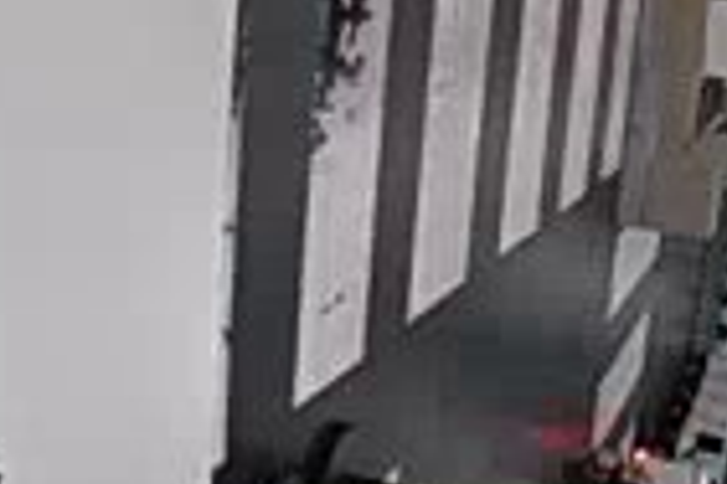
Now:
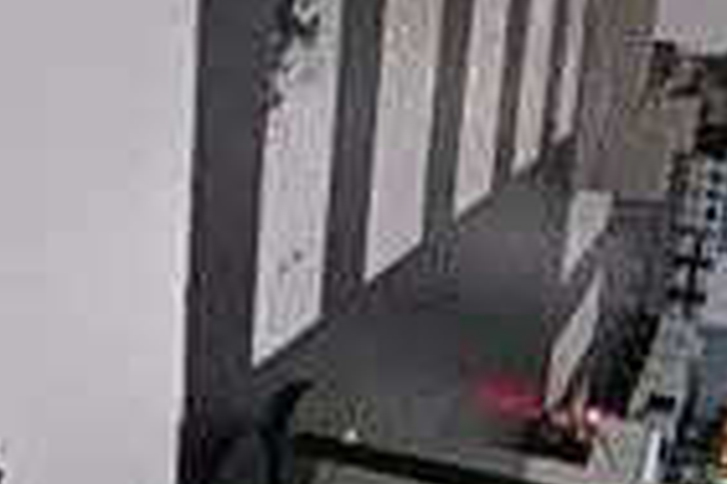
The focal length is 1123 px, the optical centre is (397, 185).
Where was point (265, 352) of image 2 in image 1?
[306, 393]
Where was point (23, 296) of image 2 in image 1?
[46, 367]
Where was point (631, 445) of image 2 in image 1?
out of view
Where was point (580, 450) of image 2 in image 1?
out of view
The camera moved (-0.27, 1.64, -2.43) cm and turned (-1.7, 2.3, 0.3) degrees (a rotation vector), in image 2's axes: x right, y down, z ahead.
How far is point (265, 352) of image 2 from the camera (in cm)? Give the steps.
In image 1: (306, 393)
Lens distortion: small
Without the rotation = (306, 393) rotated by (1.7, -2.3, -0.3) degrees = (262, 360)
Shift in y = 360 - 352 = 8 px, too small to triangulate
Estimated depth ≈ 272.2 cm
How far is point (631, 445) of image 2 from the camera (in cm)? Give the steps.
In image 1: out of view, so can't triangulate
Estimated depth ≈ 680.8 cm
